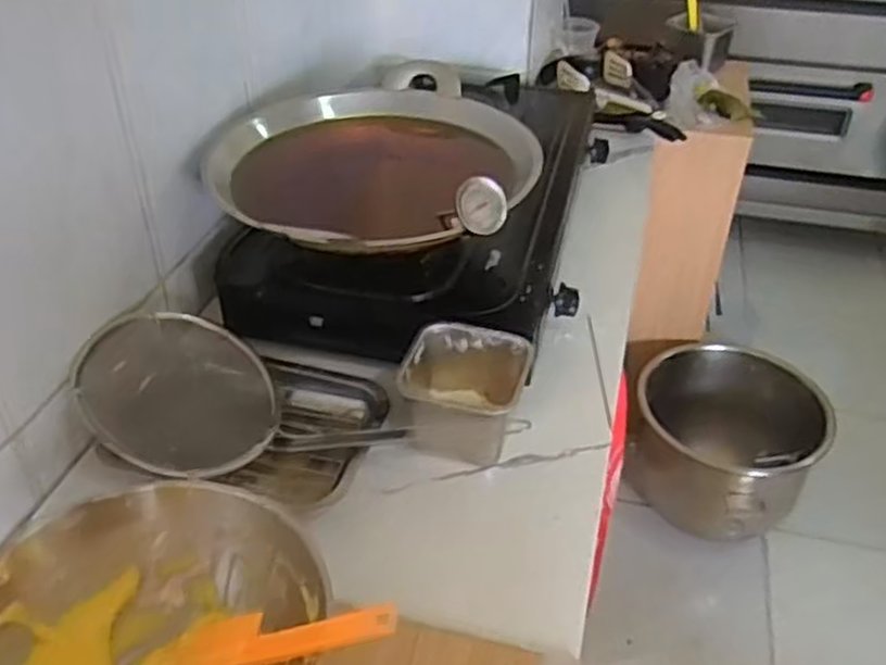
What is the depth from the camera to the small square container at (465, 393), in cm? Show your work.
Edges: (481, 327), (436, 455)
Physical size across the view ≈ 13.5 cm
Size in pixels = √((481 − 436)² + (455 − 327)²) = 136 px
Focal length ≈ 820 px
Depth = focal length × physical size ÷ size in pixels = 820 × 13.5 ÷ 136 = 81.4 cm
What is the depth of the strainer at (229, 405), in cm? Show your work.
Edges: (72, 368), (374, 441)
Physical size across the view ≈ 30.5 cm
Size in pixels = √((374 − 72)² + (441 − 368)²) = 311 px
Depth = focal length × physical size ÷ size in pixels = 820 × 30.5 ÷ 311 = 80.4 cm
